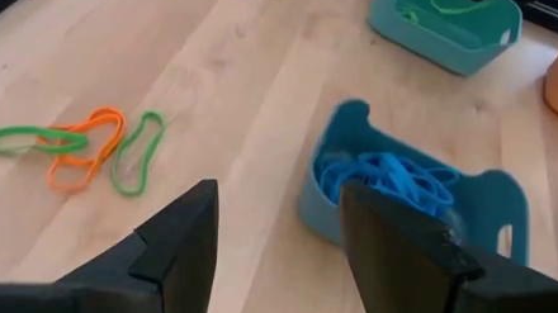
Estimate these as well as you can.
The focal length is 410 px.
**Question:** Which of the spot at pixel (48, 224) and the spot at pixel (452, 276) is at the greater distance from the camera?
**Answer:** spot at pixel (48, 224)

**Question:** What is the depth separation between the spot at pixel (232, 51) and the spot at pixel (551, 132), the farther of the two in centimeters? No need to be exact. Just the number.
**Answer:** 6

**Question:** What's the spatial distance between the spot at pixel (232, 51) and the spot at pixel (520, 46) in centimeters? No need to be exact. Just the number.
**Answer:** 38

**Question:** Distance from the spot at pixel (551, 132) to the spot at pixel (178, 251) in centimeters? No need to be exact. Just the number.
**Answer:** 50

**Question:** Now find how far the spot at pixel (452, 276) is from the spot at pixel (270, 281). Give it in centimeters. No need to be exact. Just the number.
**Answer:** 24

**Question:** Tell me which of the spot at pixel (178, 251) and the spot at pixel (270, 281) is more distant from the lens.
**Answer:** spot at pixel (270, 281)

